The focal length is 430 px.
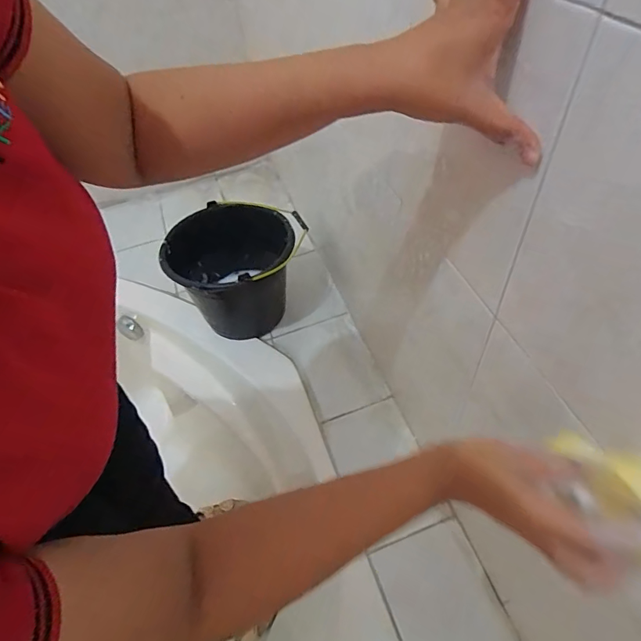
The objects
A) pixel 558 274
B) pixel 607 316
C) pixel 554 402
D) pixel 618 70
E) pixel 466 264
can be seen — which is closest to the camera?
pixel 618 70

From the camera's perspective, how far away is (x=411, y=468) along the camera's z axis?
13.83 inches

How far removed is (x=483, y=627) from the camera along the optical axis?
0.65 meters

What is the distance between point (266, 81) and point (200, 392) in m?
0.84

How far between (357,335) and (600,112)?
77.0 centimetres

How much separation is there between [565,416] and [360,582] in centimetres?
50.9

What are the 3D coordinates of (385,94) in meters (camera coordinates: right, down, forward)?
(0.044, -0.152, 0.282)

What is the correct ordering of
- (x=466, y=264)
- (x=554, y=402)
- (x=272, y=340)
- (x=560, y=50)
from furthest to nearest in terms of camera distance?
(x=272, y=340)
(x=466, y=264)
(x=554, y=402)
(x=560, y=50)

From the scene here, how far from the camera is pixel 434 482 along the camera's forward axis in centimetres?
34.1

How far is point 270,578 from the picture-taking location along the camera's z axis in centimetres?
30.9

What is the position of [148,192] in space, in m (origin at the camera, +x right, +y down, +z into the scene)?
(-0.580, -0.434, 1.436)

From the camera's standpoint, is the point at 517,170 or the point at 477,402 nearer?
the point at 517,170

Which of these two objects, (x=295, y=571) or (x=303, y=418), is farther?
(x=303, y=418)

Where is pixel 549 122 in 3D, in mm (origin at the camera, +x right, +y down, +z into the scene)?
(143, -124, 261)

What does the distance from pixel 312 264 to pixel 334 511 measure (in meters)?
0.88

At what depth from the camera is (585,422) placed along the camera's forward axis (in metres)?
0.32

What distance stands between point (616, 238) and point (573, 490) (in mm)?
183

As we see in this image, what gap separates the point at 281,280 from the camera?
1014 mm

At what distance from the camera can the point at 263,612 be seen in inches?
12.25

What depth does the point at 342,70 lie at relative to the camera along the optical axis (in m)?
0.29

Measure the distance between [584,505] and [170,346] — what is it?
97.4cm

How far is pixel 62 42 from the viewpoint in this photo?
0.29 meters
